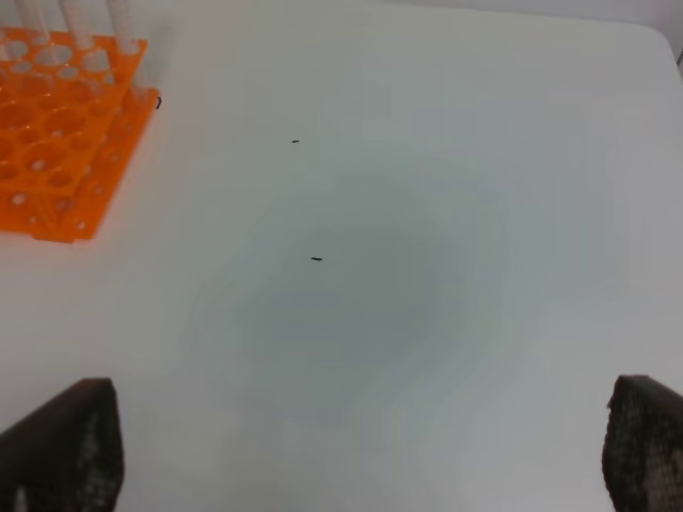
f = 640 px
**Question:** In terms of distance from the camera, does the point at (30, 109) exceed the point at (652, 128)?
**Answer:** no

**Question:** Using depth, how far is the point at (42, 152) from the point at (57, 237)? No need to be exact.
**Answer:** about 6 cm

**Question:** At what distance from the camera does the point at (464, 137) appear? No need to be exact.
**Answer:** about 55 cm

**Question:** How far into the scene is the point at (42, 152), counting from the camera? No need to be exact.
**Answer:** about 45 cm

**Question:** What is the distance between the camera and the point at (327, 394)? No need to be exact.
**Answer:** about 40 cm

